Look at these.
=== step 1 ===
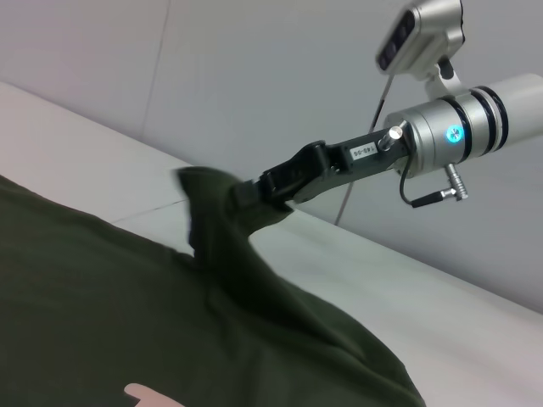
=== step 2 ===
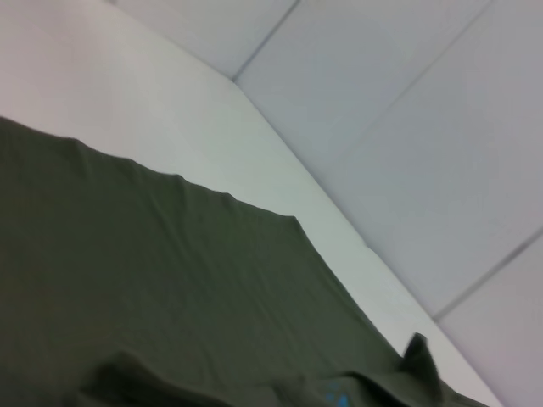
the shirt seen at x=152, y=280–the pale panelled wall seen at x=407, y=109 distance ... 80.5 cm
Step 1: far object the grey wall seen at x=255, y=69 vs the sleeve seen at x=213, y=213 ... the grey wall
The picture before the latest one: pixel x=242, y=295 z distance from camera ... 47.7 cm
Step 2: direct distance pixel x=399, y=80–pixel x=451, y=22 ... 14.6 cm
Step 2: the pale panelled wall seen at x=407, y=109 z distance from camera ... 105.5 cm
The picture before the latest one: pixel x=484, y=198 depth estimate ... 72.7 cm
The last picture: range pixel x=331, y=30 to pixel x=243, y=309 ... 91.0 cm
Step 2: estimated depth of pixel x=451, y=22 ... 104.2 cm
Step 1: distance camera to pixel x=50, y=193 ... 60.3 cm
